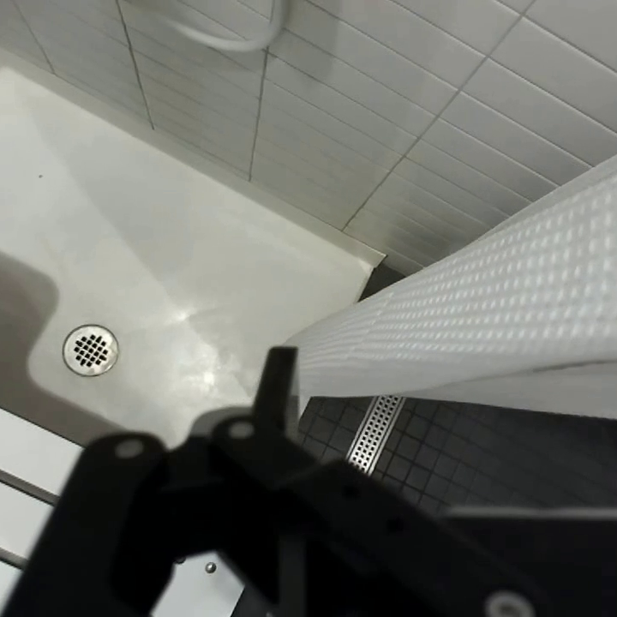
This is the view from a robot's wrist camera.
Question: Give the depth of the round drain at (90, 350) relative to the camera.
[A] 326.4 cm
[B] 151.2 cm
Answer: B

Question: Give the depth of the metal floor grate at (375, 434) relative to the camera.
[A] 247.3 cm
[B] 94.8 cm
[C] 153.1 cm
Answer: C

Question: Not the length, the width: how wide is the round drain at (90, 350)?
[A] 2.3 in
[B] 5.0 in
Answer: B

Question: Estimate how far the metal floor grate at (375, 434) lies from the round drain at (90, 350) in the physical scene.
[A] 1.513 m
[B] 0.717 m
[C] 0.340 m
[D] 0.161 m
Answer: B

